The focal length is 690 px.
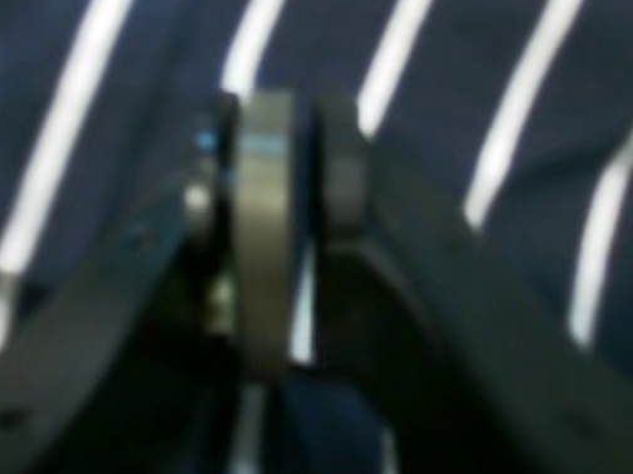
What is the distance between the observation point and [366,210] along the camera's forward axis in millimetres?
86

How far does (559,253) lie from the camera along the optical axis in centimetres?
14.7

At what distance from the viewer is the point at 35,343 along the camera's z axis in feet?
0.219

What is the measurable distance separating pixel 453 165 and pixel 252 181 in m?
0.065

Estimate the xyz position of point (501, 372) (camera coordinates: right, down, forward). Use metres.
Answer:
(0.016, 0.012, 0.063)

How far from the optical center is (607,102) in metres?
0.152

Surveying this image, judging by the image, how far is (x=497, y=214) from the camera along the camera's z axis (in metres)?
0.146

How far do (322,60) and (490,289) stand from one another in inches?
3.30

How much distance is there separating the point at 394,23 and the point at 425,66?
0.012 metres

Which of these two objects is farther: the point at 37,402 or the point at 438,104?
the point at 438,104

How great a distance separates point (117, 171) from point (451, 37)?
7.6 centimetres

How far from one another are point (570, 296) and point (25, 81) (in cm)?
11.8

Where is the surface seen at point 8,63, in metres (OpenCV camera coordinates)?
(-0.061, -0.034, 0.132)

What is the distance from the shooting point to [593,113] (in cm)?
15.1

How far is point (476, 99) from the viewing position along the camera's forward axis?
148mm

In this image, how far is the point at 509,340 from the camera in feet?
0.218

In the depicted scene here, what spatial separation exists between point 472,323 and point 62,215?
88 millimetres

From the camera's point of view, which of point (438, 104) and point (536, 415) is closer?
point (536, 415)

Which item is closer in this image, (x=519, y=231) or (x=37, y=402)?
(x=37, y=402)

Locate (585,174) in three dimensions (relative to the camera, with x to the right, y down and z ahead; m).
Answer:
(0.058, -0.014, 0.151)

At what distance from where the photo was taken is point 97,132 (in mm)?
132
